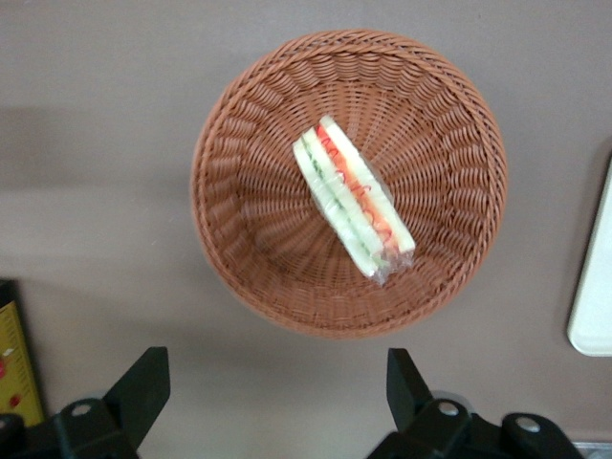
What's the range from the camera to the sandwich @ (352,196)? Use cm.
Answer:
30.3 cm.
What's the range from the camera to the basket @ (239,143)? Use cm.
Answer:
36.2 cm.
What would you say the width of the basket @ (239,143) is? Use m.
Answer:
0.288 m.
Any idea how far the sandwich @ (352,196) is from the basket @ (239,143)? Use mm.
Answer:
132 mm.
